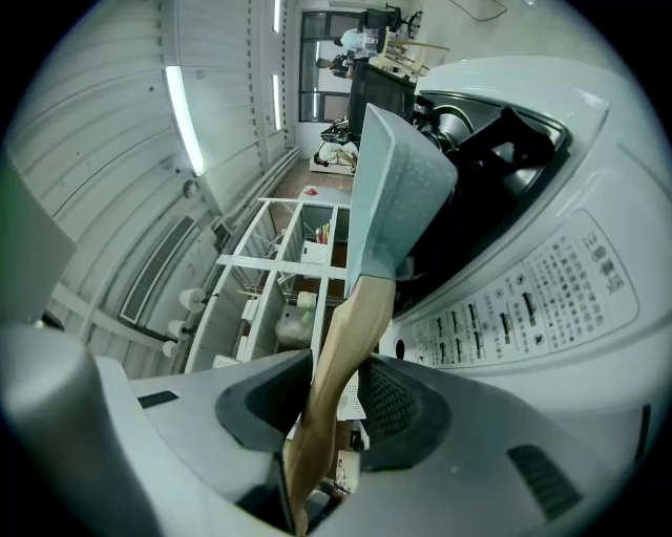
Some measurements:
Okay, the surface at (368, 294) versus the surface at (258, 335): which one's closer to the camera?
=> the surface at (368, 294)
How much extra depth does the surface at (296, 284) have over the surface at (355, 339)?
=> approximately 1.81 metres
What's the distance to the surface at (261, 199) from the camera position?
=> approximately 1.73 metres
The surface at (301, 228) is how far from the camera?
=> approximately 2.03 metres
